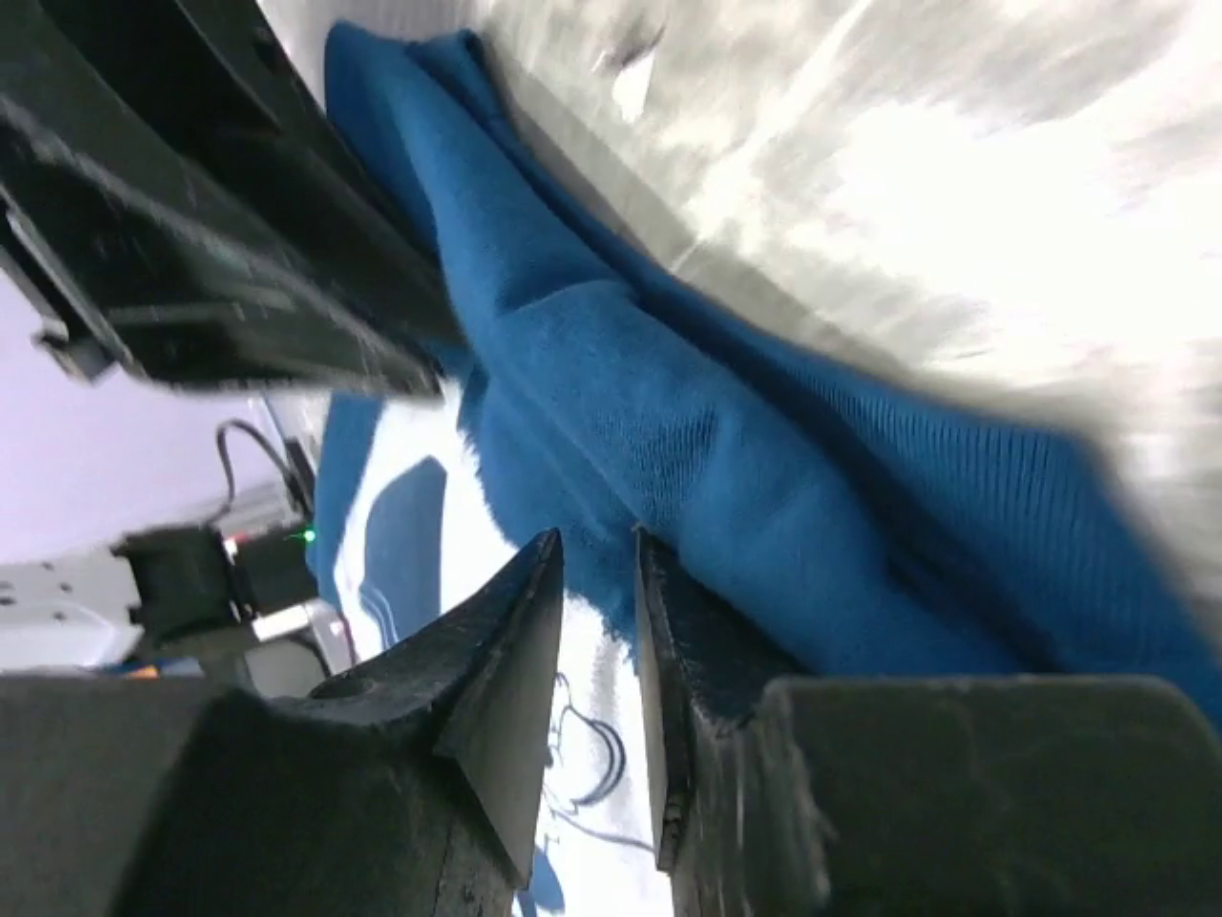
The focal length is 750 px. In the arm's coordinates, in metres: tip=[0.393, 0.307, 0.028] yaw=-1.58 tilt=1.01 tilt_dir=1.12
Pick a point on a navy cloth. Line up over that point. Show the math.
Navy cloth: at (898, 533)
Spot straight below the gripper: (599, 547)
Error right in the image ≈ 0.058 m
Error up in the image ≈ 0.033 m
Image right, in the arm's axes = (cos(yaw), sin(yaw)) = (cos(-1.58), sin(-1.58)) = (-0.009, -1.000)
Image up, in the arm's axes = (-sin(yaw), cos(yaw)) = (1.000, -0.009)
Move = error right × image right + error up × image up = 0.058 × (-0.009, -1.000) + 0.033 × (1.000, -0.009) = (0.032, -0.058) m
Target = tip + move = (0.393, 0.307) + (0.032, -0.058) = (0.425, 0.249) m
Length of the move = √(0.032² + (-0.058)²) = 0.066 m
Lined up before the move (within 0.02 m)? 0.066 ≥ 0.02, so no
